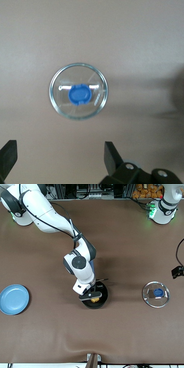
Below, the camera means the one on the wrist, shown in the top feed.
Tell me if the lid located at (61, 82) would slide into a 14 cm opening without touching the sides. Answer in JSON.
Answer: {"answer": false}
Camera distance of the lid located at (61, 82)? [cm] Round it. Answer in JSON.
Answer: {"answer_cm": 45}
